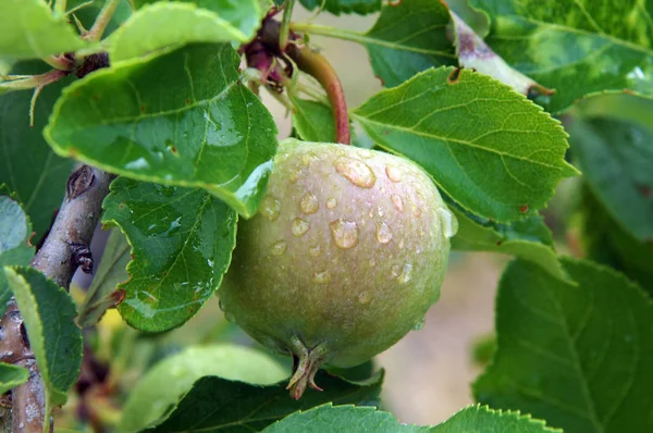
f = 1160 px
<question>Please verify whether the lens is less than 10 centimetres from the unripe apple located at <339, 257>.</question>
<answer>no</answer>
